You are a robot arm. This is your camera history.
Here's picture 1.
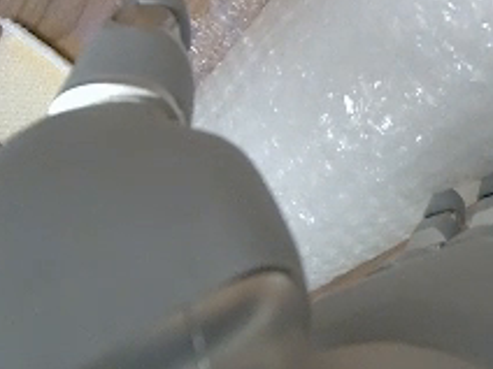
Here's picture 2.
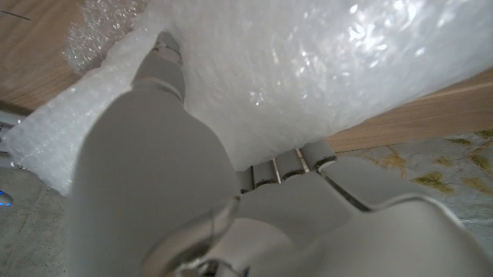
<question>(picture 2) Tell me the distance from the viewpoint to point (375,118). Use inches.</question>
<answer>approximately 13.1 in</answer>
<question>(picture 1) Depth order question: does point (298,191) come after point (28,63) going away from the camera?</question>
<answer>no</answer>
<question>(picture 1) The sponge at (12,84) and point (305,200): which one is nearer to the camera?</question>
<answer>point (305,200)</answer>
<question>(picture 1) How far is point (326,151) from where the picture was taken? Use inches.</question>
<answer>approximately 7.7 in</answer>
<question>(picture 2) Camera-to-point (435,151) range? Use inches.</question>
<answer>approximately 13.5 in</answer>
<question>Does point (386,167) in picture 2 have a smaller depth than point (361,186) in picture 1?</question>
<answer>no</answer>
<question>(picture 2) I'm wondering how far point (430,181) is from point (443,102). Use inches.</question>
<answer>approximately 5.2 in</answer>
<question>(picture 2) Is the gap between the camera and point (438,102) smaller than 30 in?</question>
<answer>yes</answer>
